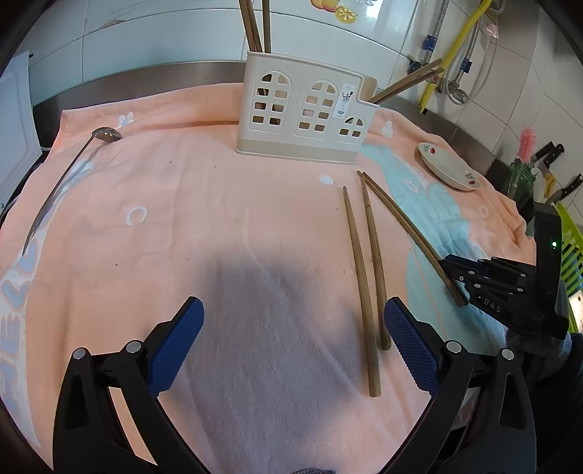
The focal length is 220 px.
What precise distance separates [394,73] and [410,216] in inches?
14.42

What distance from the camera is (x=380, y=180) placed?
328 millimetres

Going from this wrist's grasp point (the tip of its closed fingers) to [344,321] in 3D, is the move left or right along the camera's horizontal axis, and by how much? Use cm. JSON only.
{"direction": "right", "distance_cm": 4.0}

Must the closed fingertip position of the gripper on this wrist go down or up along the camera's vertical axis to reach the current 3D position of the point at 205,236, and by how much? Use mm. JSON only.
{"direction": "up", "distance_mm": 35}

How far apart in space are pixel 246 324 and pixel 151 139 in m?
0.308

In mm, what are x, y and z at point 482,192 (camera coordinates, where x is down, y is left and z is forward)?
(-101, -443, 381)

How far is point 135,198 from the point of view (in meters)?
0.195

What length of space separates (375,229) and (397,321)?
6.25 inches

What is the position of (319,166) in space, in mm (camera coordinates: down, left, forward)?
(-99, -37, 310)

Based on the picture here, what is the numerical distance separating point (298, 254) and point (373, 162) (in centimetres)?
26.1

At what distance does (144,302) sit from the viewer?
13.4 cm

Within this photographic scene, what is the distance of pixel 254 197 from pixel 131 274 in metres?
0.147

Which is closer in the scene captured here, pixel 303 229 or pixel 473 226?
pixel 303 229

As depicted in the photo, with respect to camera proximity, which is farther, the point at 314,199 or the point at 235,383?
the point at 314,199

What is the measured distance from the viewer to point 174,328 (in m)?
0.078

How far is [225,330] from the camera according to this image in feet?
0.460

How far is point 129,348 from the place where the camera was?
0.195ft

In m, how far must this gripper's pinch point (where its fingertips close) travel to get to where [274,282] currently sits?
0.046

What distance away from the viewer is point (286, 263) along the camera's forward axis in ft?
0.618

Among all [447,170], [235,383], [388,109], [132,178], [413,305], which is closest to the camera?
[235,383]

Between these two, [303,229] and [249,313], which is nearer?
[249,313]

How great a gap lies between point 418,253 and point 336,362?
0.544ft

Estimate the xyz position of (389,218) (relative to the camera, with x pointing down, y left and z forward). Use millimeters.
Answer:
(-22, -121, 266)

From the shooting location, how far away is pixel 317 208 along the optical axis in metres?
0.246

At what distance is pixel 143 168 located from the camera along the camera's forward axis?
22.7cm

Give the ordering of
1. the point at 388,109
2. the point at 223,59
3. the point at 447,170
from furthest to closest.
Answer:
the point at 447,170, the point at 388,109, the point at 223,59

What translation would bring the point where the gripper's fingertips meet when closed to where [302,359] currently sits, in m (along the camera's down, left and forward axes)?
(0.050, -0.006, 0.007)
